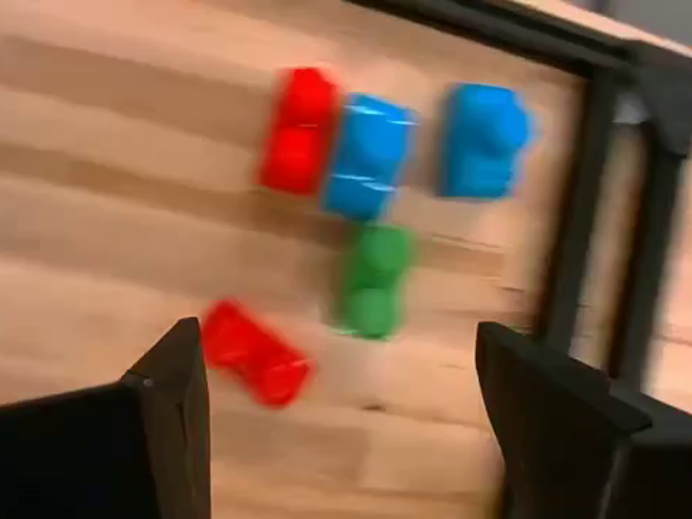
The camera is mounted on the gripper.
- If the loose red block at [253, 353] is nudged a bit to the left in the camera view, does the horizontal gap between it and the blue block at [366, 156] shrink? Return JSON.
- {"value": "no"}
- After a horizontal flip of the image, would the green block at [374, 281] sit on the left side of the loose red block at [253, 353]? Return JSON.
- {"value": "yes"}
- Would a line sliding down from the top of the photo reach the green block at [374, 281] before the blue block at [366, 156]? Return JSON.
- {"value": "no"}
